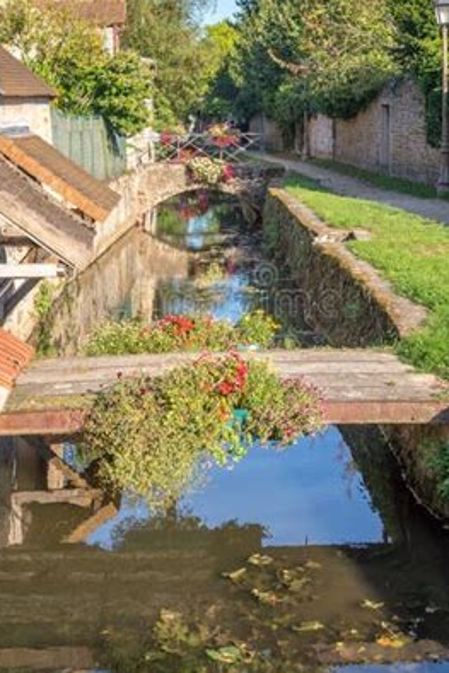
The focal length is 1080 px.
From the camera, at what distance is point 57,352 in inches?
624

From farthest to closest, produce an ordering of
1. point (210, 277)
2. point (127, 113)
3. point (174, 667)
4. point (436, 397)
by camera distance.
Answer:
point (127, 113) → point (210, 277) → point (436, 397) → point (174, 667)

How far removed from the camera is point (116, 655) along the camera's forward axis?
775 cm

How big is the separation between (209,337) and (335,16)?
30897 mm

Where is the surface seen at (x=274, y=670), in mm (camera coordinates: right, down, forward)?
(329, 2226, 7358)

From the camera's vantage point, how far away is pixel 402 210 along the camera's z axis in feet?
70.9

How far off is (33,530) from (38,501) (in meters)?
0.50

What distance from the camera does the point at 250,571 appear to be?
8949 millimetres

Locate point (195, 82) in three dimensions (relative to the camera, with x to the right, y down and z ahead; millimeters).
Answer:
(-1288, -11266, 47758)

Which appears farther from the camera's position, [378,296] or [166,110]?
[166,110]

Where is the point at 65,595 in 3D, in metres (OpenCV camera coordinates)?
(-1.28, 2.07, 8.78)

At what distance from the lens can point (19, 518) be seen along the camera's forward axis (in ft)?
34.1

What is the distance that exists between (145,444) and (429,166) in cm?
2101

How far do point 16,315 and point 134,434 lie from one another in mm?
7981

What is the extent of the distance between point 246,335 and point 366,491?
1952 millimetres

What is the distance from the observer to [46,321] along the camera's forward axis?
18.4m

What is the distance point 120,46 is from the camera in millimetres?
43760

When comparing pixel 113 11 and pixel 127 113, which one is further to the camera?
pixel 113 11

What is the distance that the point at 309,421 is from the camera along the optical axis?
8553 mm

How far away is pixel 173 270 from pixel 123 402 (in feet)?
60.3

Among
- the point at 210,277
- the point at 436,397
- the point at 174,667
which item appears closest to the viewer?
the point at 174,667

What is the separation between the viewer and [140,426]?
844 centimetres

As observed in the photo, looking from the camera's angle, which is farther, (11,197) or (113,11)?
(113,11)
